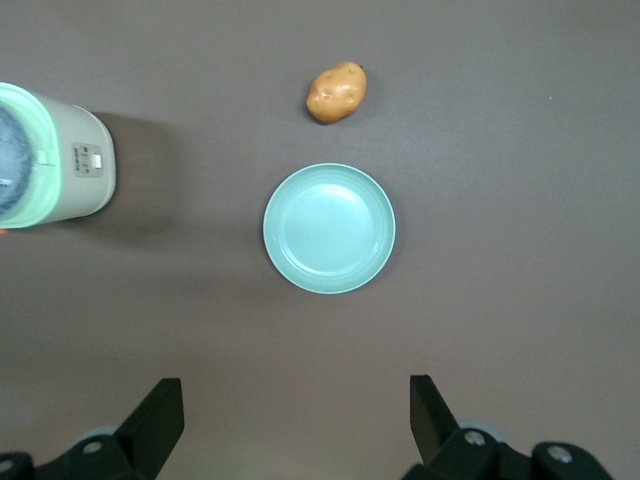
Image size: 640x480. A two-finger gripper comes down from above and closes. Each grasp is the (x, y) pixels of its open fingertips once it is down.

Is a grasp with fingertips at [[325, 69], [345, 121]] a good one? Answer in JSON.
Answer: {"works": true}

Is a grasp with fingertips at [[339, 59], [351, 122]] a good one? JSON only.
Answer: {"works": true}

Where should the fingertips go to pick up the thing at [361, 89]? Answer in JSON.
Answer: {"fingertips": [[324, 66], [349, 123]]}

